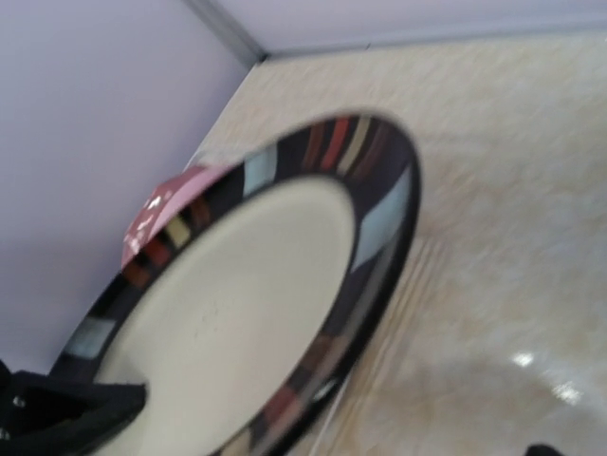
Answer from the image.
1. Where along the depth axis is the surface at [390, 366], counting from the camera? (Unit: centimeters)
Around 42.7 cm.
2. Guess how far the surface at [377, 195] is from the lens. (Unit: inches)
Roughly 6.4 in.
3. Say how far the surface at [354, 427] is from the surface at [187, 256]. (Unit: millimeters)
About 243 mm.
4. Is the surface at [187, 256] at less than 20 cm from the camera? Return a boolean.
False
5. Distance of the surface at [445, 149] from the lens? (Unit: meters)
That's 0.522 m.
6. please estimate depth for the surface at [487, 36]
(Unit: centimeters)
Around 58.2 cm.
